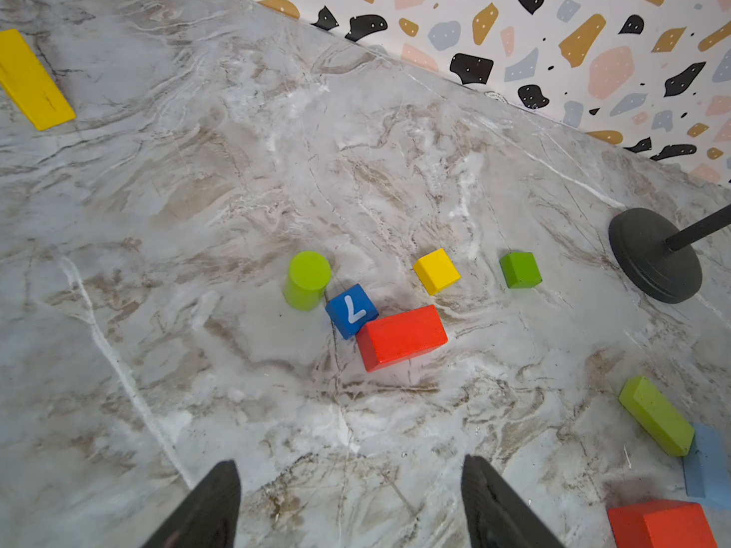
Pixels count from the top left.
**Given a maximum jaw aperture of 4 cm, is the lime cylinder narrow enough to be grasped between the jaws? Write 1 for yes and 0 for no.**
1

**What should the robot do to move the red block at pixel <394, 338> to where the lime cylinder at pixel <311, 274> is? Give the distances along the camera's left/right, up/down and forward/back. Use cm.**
5.9 cm left / 4.3 cm up / 0.7 cm back

